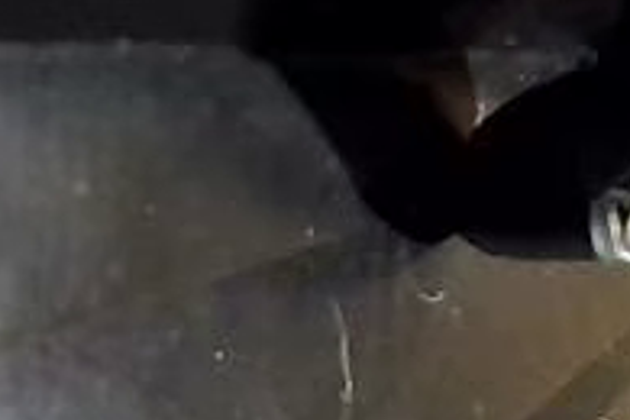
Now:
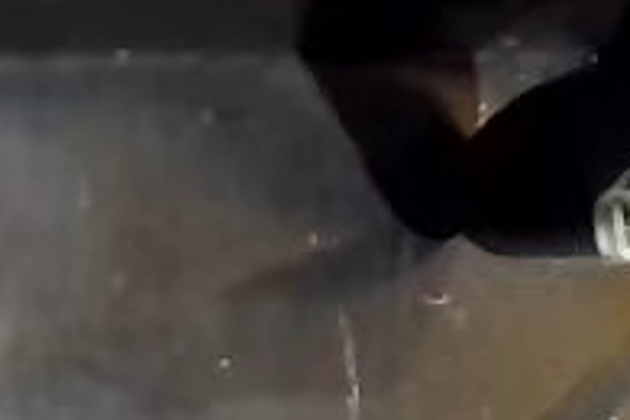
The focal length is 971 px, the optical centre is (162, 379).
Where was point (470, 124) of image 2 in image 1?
on the gripper
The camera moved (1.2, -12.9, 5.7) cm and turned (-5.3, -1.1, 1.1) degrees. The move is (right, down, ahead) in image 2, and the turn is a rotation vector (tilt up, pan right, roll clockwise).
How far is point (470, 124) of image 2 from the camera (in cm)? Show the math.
In image 1: it moves with the camera, so can't triangulate
Depth ≈ 9.9 cm
